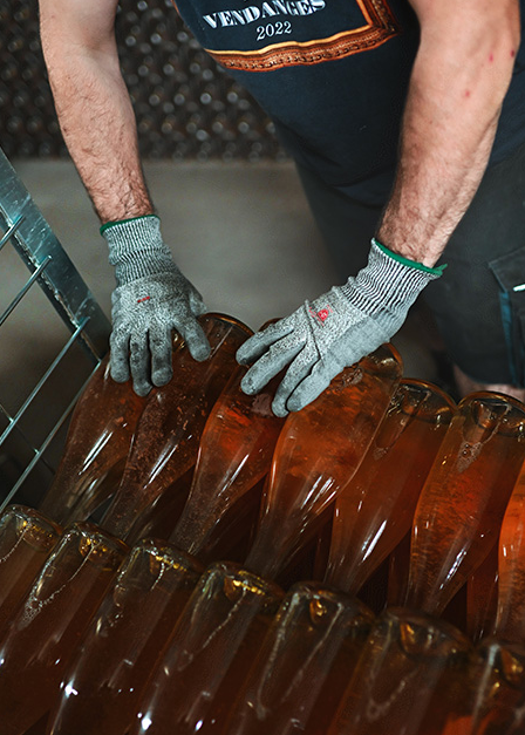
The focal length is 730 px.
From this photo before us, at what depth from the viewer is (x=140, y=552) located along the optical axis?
47cm

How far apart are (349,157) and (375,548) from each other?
77cm

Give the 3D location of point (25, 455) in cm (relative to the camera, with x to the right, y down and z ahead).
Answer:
(-39, 14, 120)

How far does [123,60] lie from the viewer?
1.86 metres

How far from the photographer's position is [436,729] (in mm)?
370

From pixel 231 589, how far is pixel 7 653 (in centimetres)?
16

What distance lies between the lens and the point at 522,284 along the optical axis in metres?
1.15

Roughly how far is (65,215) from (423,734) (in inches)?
78.2

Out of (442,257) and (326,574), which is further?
(442,257)

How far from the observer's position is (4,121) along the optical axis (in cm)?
214

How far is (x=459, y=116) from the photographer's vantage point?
751mm

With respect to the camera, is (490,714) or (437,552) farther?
(437,552)

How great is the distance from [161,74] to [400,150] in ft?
4.07

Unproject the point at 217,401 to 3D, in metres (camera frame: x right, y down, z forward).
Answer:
(-0.04, 0.03, 0.59)

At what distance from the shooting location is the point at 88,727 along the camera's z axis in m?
0.44

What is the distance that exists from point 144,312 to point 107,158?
362 mm

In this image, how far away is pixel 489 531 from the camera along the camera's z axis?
50cm

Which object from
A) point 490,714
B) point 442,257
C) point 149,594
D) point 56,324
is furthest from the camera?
point 56,324

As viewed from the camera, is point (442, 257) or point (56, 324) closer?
point (442, 257)

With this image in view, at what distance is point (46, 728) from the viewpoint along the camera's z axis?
0.46m

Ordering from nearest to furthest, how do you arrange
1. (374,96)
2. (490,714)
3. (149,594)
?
(490,714) < (149,594) < (374,96)

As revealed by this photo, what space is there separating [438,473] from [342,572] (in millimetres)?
101

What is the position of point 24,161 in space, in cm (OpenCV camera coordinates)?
(-75, -64, 227)
